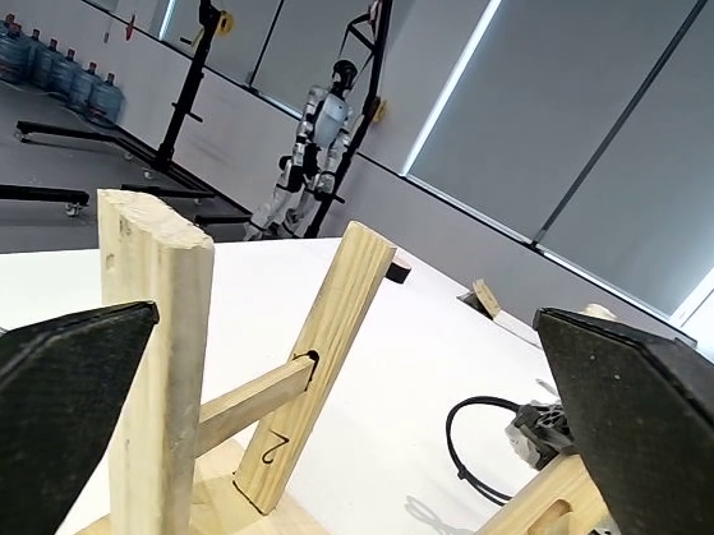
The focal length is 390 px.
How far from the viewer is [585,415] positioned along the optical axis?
7.7 cm

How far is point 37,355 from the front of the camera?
61 mm

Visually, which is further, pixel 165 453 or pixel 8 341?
pixel 165 453

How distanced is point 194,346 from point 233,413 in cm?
8.0

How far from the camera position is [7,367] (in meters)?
0.057

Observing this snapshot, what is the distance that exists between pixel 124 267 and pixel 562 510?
26.3 cm

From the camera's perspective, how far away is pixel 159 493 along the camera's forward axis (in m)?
0.123

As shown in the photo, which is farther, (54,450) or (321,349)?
(321,349)

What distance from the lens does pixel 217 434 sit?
0.164 metres

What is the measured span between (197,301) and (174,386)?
0.091 feet

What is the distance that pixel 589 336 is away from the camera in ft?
0.251

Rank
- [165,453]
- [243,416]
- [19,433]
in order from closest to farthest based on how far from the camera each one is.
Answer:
[19,433]
[165,453]
[243,416]

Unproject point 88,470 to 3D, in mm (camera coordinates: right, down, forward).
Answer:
(-52, 39, 73)

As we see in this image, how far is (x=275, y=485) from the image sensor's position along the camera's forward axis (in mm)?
254

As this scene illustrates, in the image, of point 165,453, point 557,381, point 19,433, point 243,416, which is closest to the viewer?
point 19,433

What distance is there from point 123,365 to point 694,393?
0.102 meters

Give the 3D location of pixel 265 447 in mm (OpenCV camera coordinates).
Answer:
(-61, 119, 252)

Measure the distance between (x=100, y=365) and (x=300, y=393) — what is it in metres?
0.174

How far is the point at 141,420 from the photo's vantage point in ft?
0.384

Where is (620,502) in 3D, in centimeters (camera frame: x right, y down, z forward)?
(4.6, 4.1, 6.6)

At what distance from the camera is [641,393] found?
6.3 cm

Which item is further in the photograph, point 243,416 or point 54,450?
point 243,416

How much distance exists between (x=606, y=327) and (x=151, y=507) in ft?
0.475
